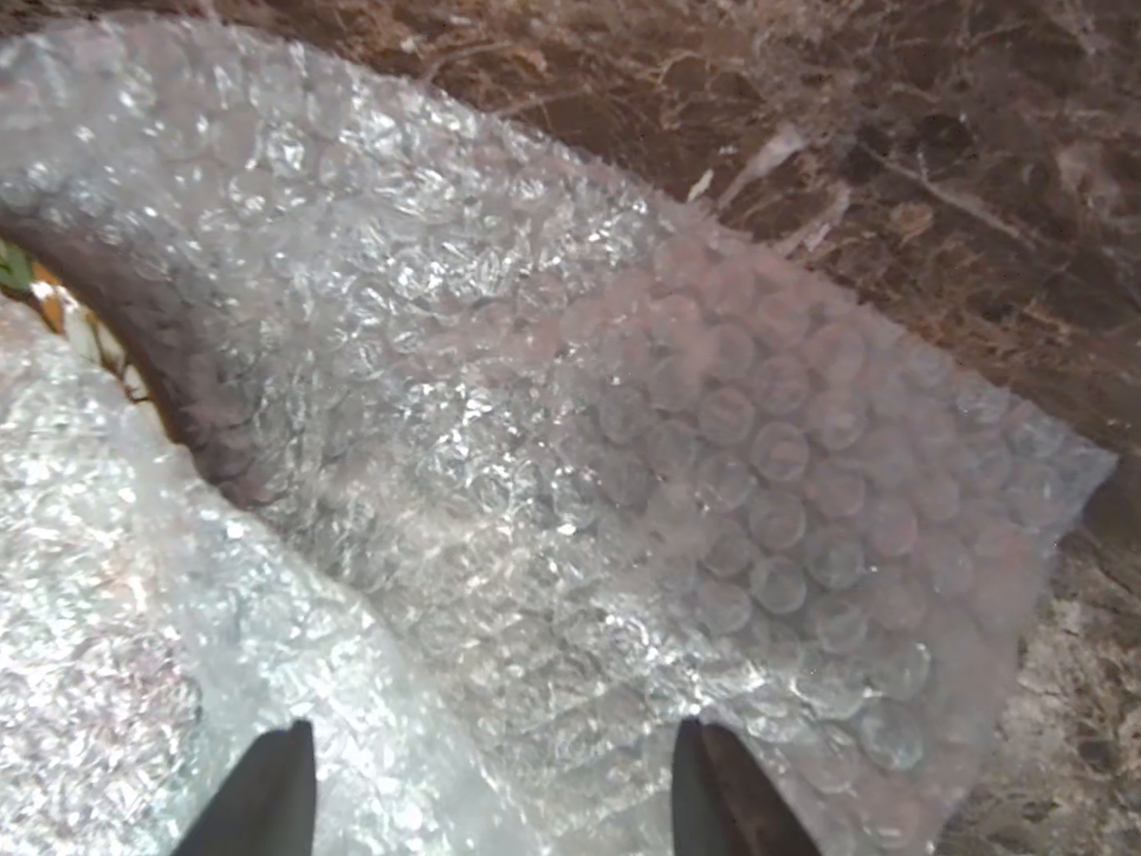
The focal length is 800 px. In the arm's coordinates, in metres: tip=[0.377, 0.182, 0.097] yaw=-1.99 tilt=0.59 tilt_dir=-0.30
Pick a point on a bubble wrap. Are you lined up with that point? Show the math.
Bubble wrap: at (654, 494)
Where the gripper would land: (514, 626)
Offset right in the image: about 0.029 m
Offset up in the image: about 0.025 m
Image right, in the arm's axes = (cos(yaw), sin(yaw)) = (cos(-1.99), sin(-1.99)) = (-0.407, -0.913)
Image up, in the arm's axes = (-sin(yaw), cos(yaw)) = (0.913, -0.407)
Move = offset right * image right + offset up * image up = 0.029 * (-0.407, -0.913) + 0.025 * (0.913, -0.407) = (0.011, -0.037) m
Goal = tip + move = (0.377, 0.182) + (0.011, -0.037) = (0.388, 0.145) m
Distance to move = sqrt(0.011^2 + (-0.037)^2) = 0.039 m
Lined up (within 0.02 m)? 0.039 >= 0.02, so no
